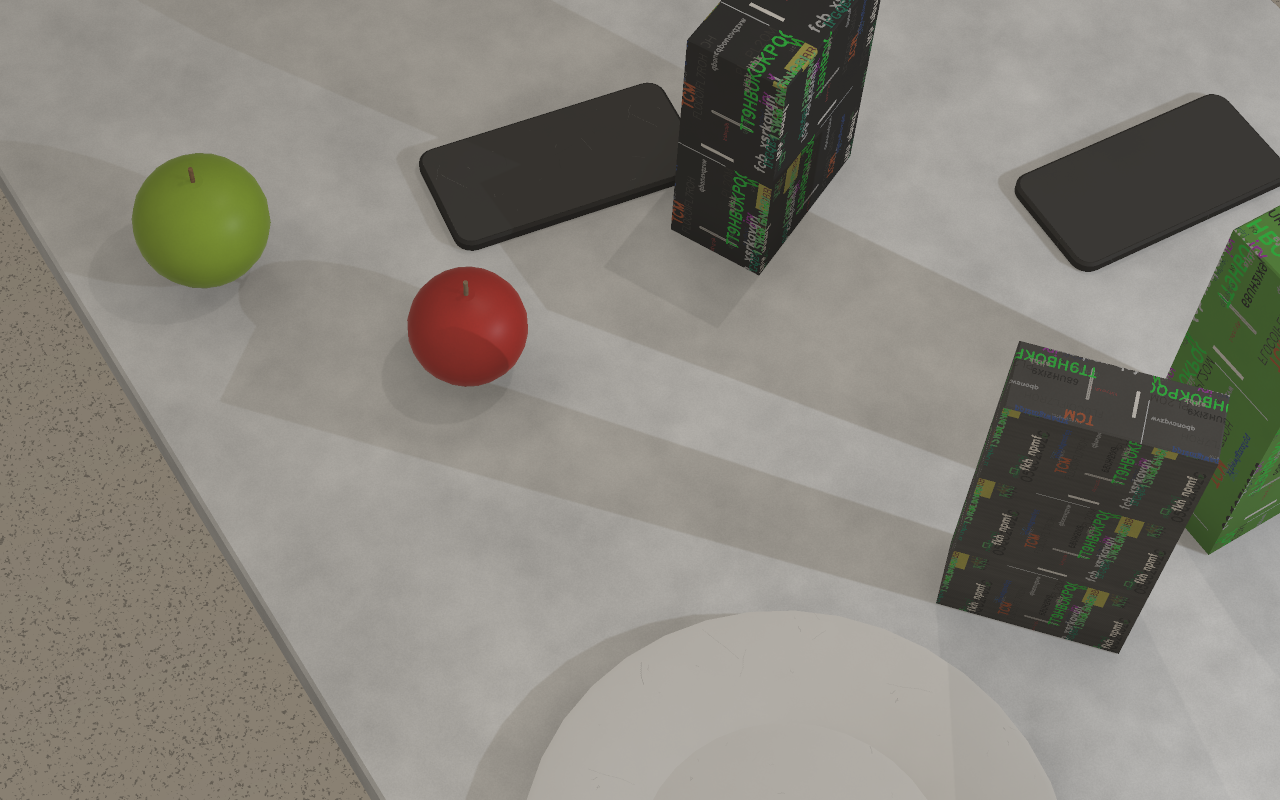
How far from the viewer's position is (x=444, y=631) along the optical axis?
1024mm

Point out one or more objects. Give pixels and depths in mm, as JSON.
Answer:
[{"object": "phone", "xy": [1149, 182], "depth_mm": 1188}]

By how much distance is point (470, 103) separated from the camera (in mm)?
1210

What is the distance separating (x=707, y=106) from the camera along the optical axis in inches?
41.95

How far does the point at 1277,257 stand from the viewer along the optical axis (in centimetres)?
91.8

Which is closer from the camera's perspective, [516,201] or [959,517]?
[959,517]

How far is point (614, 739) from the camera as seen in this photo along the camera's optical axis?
983 mm

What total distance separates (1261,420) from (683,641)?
292 mm

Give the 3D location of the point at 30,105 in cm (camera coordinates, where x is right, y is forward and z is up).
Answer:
(-35.1, 119.6, 16.9)

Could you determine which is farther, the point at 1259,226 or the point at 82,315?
the point at 82,315

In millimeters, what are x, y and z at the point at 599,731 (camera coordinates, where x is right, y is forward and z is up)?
(-19, 983, -157)

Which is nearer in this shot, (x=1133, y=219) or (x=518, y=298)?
(x=518, y=298)

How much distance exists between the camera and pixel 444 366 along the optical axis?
42.03 inches

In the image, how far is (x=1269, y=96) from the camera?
1238 mm

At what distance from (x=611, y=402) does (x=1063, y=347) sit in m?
0.249

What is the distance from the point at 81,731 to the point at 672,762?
0.841m

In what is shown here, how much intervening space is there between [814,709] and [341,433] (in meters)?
0.285

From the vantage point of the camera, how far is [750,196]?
1101 millimetres
